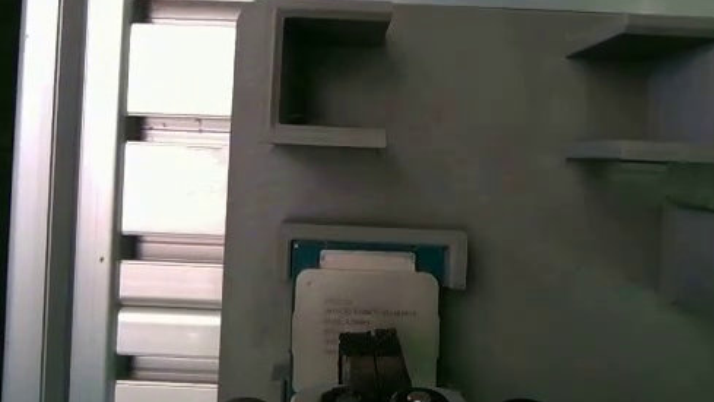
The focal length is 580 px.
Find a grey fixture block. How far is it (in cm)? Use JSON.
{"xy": [675, 72], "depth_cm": 17.2}
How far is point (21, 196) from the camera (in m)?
0.194
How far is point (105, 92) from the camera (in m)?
0.196
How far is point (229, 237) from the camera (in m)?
0.187
